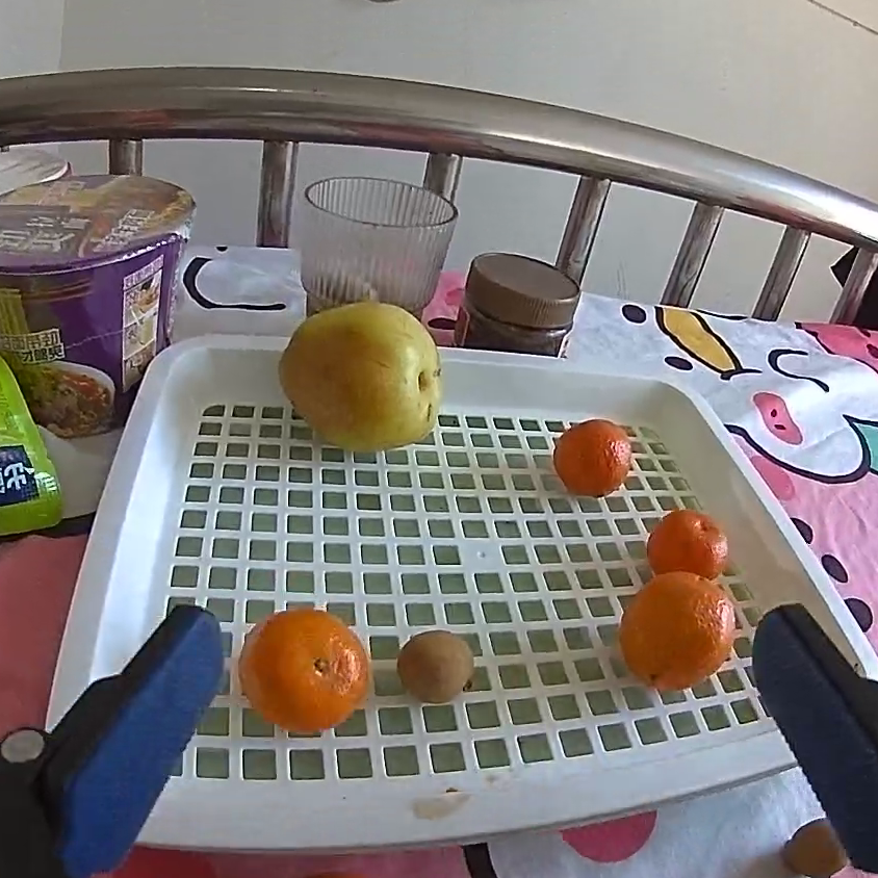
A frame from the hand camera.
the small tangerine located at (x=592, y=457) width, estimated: 0.039 m
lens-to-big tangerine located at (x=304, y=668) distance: 0.180 m
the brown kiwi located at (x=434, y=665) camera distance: 0.202 m
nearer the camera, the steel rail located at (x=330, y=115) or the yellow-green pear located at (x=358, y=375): the yellow-green pear
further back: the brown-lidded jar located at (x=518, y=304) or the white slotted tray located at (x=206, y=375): the brown-lidded jar
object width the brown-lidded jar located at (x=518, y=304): 0.066 m
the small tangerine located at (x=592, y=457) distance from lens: 0.304 m
